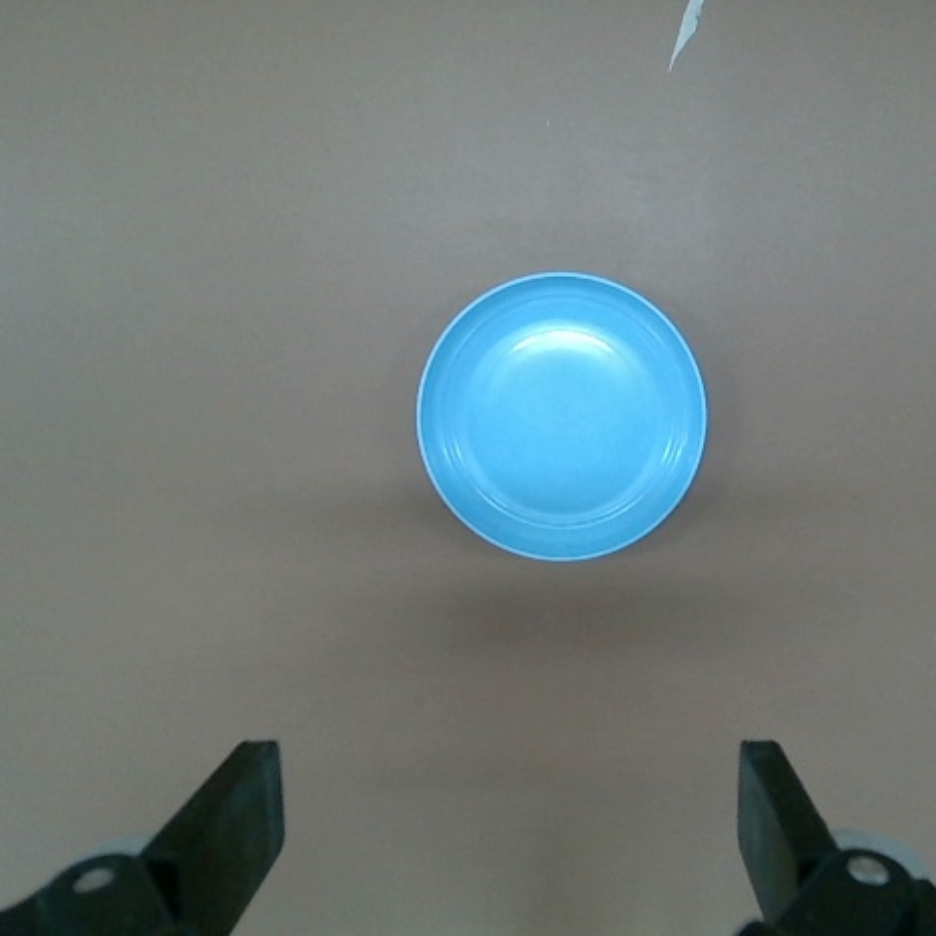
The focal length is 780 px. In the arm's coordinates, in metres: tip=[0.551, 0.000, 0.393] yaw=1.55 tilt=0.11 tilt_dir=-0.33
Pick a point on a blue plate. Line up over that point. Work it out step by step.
Blue plate: pixel (562, 403)
Where the gripper would land: (566, 443)
Error right in the picture ≈ -0.002 m
Error up in the picture ≈ 0.028 m
Picture right, in the arm's axes = (cos(yaw), sin(yaw)) = (cos(1.55), sin(1.55)) = (0.021, 1.000)
Picture up, in the arm's axes = (-sin(yaw), cos(yaw)) = (-1.000, 0.021)
Move = error right * picture right + error up * picture up = -0.002 * (0.021, 1.000) + 0.028 * (-1.000, 0.021) = (-0.028, -0.001) m
New position = tip + move = (0.551, 0.000) + (-0.028, -0.001) = (0.523, -0.001) m
Length of the move = sqrt((-0.028)^2 + (-0.001)^2) = 0.028 m
Lined up already (within 0.02 m)? 0.028 >= 0.02, so no
